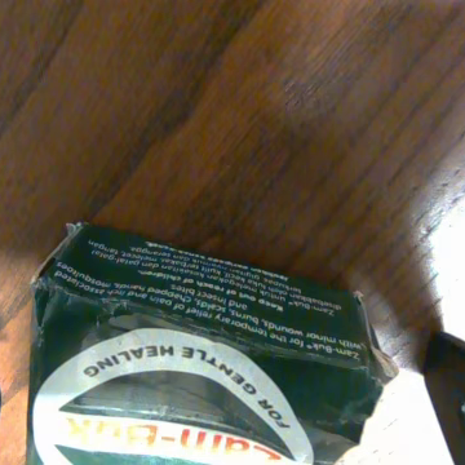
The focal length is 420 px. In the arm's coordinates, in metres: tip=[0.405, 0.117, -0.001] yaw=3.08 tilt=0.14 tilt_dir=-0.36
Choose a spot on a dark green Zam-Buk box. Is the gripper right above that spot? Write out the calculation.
Dark green Zam-Buk box: at (207, 362)
Spot straight below the gripper: (198, 384)
Gap right in the picture ≈ 0.004 m
Gap up in the picture ≈ 0.019 m
Picture right, in the arm's axes = (cos(yaw), sin(yaw)) = (cos(3.08), sin(3.08)) = (-0.998, 0.062)
Picture up, in the arm's axes = (-sin(yaw), cos(yaw)) = (-0.062, -0.998)
Move = gap right × picture right + gap up × picture up = 0.004 × (-0.998, 0.062) + 0.019 × (-0.062, -0.998) = (-0.005, -0.019) m
Target = tip + move = (0.405, 0.117) + (-0.005, -0.019) = (0.400, 0.098) m
Length of the move = √((-0.005)² + (-0.019)²) = 0.01965 m
Lined up (within 0.02 m)? 0.01965 < 0.02, so yes
